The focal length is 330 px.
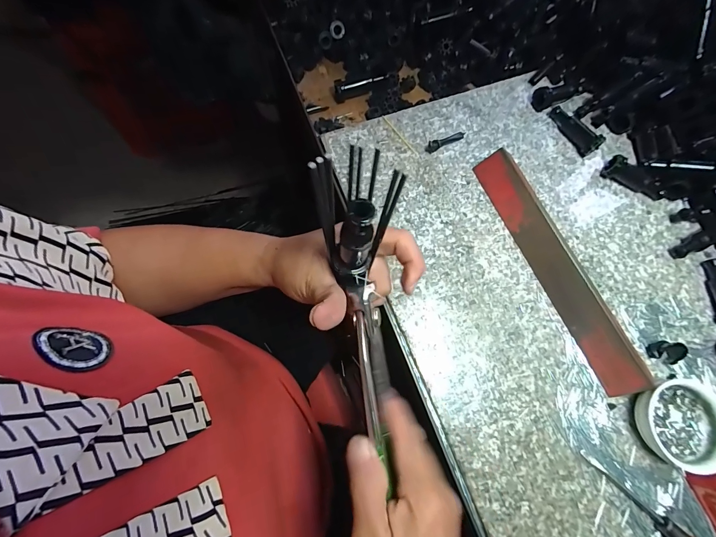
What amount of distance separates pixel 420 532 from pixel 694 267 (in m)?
0.395

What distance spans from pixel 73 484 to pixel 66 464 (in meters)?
0.013

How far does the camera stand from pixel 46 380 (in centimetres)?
16.9

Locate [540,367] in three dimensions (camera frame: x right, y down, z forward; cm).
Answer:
(17.3, 9.4, 31.4)

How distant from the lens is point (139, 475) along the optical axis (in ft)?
0.587

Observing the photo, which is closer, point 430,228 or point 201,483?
point 201,483

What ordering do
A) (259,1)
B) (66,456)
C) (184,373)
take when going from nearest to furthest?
1. (66,456)
2. (184,373)
3. (259,1)

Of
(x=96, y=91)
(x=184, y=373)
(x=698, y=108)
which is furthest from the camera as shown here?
(x=96, y=91)

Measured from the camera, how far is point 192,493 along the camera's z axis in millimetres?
199

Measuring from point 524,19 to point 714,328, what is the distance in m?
0.407

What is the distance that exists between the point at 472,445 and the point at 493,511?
0.052 meters

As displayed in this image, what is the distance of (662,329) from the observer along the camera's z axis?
0.331 metres

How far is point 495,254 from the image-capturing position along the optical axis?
1.128 feet

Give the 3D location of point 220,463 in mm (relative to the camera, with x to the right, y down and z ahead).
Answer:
(-93, 133, 225)

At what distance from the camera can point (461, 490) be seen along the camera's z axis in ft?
0.937

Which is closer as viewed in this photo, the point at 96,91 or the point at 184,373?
the point at 184,373

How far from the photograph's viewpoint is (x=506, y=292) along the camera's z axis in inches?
13.09

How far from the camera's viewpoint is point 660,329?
33.1 cm

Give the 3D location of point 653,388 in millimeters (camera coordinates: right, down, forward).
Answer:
(258, 105, 290)

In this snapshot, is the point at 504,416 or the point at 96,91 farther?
the point at 96,91

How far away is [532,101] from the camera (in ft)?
1.302

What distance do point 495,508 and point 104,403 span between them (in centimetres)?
30.2

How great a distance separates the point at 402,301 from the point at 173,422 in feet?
0.678
